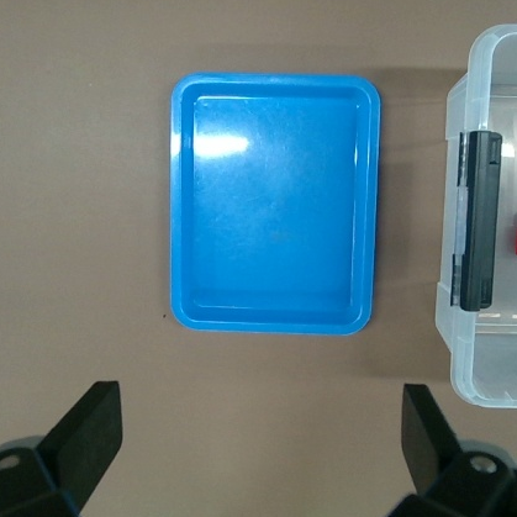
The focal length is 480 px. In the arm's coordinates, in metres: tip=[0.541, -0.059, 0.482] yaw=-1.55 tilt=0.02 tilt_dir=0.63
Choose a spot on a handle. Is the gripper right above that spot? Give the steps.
Handle: pixel (479, 220)
Going straight down, the gripper lands at: (289, 252)
Gap right in the picture ~ 0.191 m
Gap up in the picture ~ 0.047 m
Picture right, in the arm's axes = (cos(yaw), sin(yaw)) = (cos(-1.55), sin(-1.55)) = (0.021, -1.000)
Picture up, in the arm's axes = (-sin(yaw), cos(yaw)) = (1.000, 0.021)
Move = gap right * picture right + gap up * picture up = 0.191 * (0.021, -1.000) + 0.047 * (1.000, 0.021) = (0.051, -0.190) m
Target = tip + move = (0.541, -0.059) + (0.051, -0.190) = (0.592, -0.249) m
Distance to move = sqrt(0.051**2 + (-0.190)**2) = 0.197 m
Lined up (within 0.02 m)? 0.197 >= 0.02, so no
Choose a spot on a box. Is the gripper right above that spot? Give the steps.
Box: pixel (463, 351)
Going straight down, the gripper lands at: (289, 252)
Gap right in the picture ~ 0.180 m
Gap up in the picture ~ -0.089 m
Picture right, in the arm's axes = (cos(yaw), sin(yaw)) = (cos(-1.55), sin(-1.55)) = (0.021, -1.000)
Picture up, in the arm's axes = (-sin(yaw), cos(yaw)) = (1.000, 0.021)
Move = gap right * picture right + gap up * picture up = 0.180 * (0.021, -1.000) + (-0.089) * (1.000, 0.021) = (-0.085, -0.182) m
Target = tip + move = (0.541, -0.059) + (-0.085, -0.182) = (0.456, -0.241) m
Distance to move = sqrt((-0.085)**2 + (-0.182)**2) = 0.201 m
Lined up (within 0.02 m)? 0.201 >= 0.02, so no
